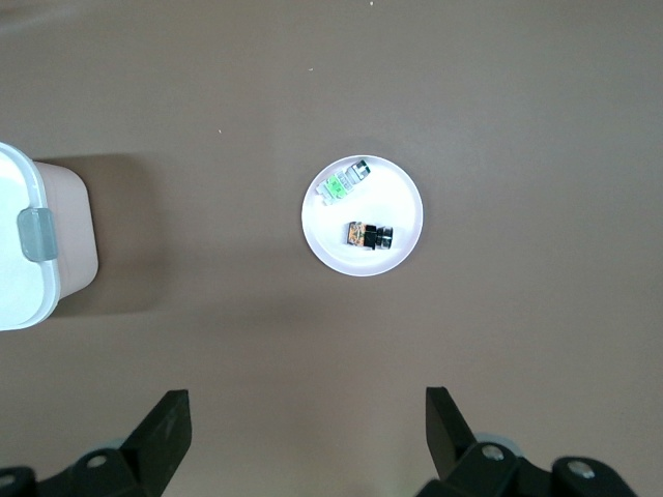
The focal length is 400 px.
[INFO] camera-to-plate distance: 0.619 m
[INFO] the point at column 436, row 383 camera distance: 0.664 m
